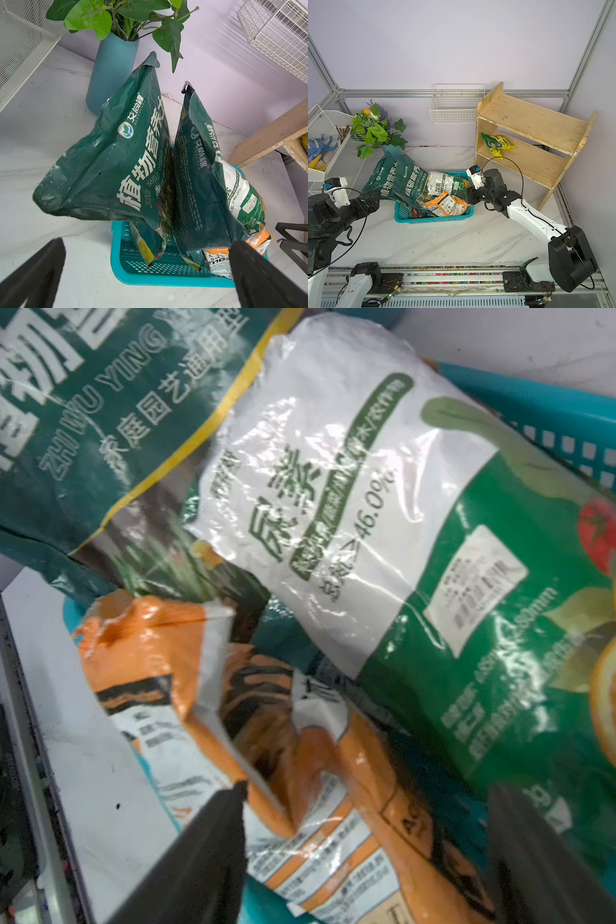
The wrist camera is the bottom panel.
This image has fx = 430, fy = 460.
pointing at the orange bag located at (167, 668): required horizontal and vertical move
2.1 inches to the left; 0.5 inches up
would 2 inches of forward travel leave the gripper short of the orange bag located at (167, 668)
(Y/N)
N
